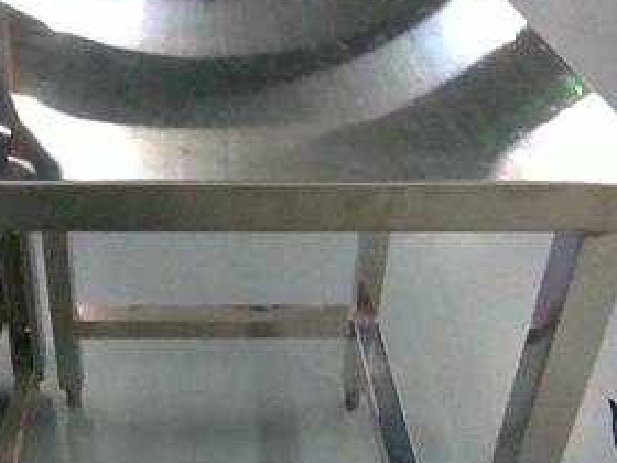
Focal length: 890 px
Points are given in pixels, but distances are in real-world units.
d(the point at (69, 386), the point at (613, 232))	103 centimeters
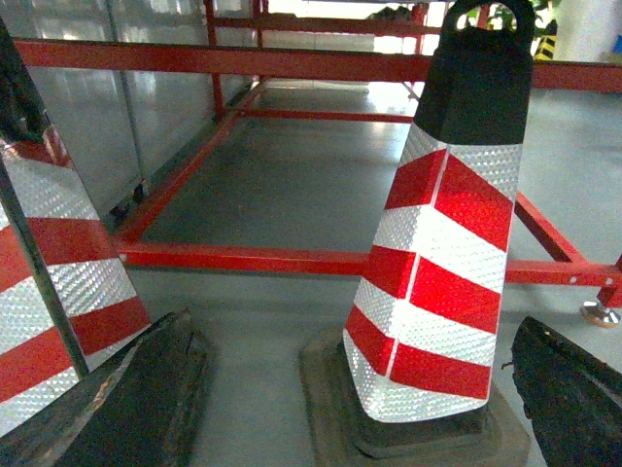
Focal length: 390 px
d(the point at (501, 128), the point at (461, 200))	9 centimeters
